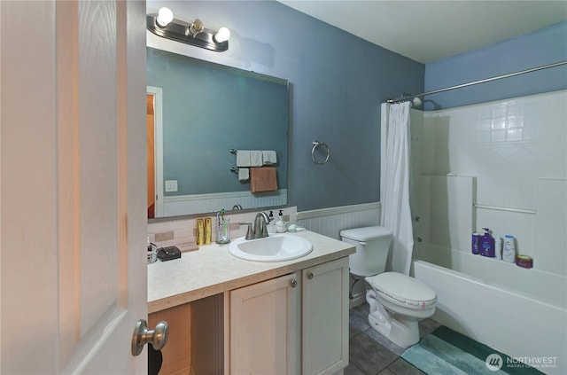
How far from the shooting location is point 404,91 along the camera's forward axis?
2.65 meters

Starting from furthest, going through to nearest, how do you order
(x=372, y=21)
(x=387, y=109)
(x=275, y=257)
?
(x=387, y=109), (x=372, y=21), (x=275, y=257)

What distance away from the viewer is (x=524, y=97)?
7.23ft

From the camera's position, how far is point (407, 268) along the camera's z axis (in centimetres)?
228

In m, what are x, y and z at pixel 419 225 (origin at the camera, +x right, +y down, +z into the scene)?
(1.49, 0.42, 2.80)

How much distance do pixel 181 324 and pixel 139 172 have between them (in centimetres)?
129

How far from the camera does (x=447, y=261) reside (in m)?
2.66

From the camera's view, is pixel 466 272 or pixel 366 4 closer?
pixel 366 4

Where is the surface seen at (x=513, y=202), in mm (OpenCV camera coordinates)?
(2049, 134, 2285)

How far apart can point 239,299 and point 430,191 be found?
2.51 metres

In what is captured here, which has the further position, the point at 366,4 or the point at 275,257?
the point at 366,4

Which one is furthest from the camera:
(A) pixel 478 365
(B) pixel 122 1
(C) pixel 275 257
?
(A) pixel 478 365

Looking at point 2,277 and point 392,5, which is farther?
point 392,5

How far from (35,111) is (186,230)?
50.7 inches

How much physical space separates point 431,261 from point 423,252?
4.6 inches

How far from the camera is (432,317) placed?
216cm

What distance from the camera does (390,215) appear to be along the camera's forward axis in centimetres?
241

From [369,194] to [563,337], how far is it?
149 centimetres

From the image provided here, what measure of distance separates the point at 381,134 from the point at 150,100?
1995 millimetres

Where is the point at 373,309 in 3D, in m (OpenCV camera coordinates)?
(0.75, 1.02, 2.13)

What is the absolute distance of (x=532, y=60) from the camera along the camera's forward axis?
2.20 m

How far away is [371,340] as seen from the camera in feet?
6.29

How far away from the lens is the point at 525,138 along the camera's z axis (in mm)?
2207
